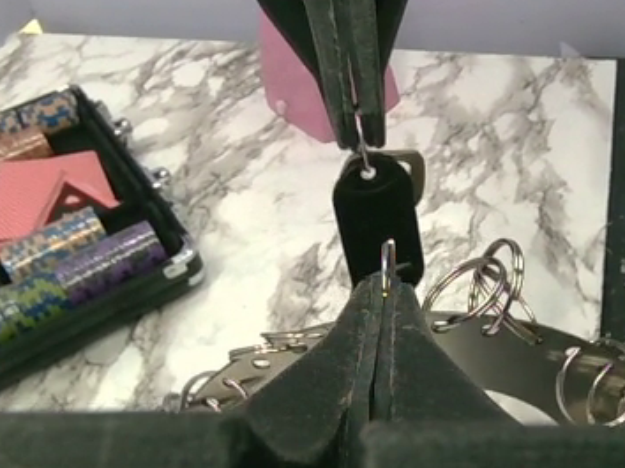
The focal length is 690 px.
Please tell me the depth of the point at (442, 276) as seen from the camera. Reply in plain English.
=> Its depth is about 47.4 centimeters.
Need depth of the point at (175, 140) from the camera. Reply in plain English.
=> Somewhere near 65.7 centimeters.
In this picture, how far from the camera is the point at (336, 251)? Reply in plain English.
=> The point at (336, 251) sits about 51.2 centimeters away.
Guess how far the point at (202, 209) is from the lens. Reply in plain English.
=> 57.5 centimeters, roughly.
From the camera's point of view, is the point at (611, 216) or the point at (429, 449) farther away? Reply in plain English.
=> My answer is the point at (611, 216).
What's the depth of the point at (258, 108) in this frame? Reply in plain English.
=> Maybe 67.4 centimeters.
